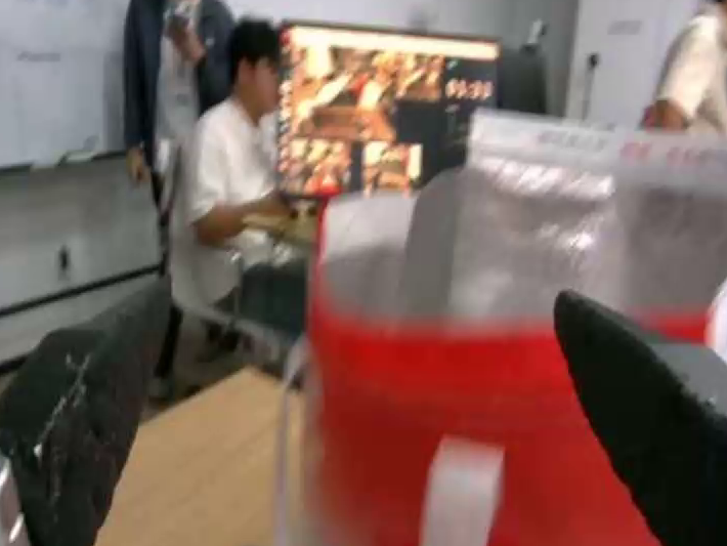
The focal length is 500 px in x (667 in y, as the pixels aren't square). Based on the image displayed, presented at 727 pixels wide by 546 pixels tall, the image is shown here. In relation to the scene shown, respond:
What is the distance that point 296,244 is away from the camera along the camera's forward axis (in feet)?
4.970

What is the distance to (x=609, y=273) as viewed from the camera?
0.434 m

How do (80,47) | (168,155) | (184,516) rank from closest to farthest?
(184,516) → (168,155) → (80,47)

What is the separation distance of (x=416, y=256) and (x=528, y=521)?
0.229 meters

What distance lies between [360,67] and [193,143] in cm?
76.5

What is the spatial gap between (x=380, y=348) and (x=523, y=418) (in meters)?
0.054

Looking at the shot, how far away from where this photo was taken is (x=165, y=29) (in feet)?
6.811

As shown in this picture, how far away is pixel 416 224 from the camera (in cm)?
40.2

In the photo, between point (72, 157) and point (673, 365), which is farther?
point (72, 157)

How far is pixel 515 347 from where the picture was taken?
0.595ft

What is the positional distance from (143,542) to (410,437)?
0.420 metres

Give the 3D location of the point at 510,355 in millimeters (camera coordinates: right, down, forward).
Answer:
(52, 22, 181)

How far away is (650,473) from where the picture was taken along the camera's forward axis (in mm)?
95

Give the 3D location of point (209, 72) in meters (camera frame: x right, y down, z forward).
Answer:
(-0.655, -0.640, 2.096)

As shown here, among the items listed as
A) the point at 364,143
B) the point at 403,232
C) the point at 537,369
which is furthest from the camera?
the point at 364,143

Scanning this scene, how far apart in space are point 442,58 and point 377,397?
1.350 meters

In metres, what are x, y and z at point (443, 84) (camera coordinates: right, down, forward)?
(0.220, -0.393, 1.430)

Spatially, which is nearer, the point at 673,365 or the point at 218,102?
the point at 673,365

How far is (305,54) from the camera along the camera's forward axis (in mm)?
1379

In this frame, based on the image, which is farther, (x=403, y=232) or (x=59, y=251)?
(x=59, y=251)

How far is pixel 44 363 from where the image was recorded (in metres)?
0.087

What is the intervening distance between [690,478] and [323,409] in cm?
14.2

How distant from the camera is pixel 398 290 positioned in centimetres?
38.7
